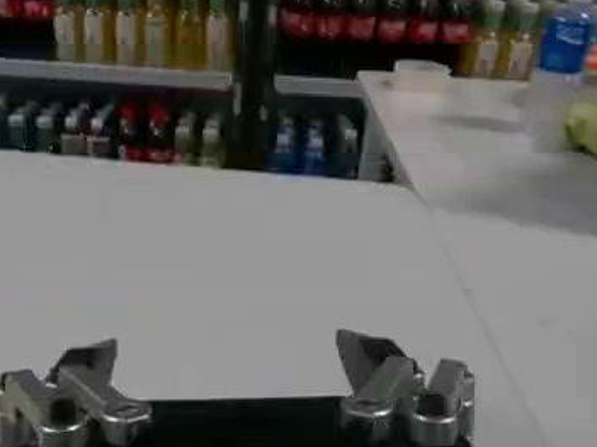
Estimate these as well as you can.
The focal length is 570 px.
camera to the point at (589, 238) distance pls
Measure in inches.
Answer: 23.6 in
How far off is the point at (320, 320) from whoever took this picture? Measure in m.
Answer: 0.420 m
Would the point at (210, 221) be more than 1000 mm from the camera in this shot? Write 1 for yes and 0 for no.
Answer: 0
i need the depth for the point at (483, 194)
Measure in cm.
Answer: 67.2 cm
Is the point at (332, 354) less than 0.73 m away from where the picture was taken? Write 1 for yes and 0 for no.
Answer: 1
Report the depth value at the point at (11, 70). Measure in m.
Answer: 1.263 m
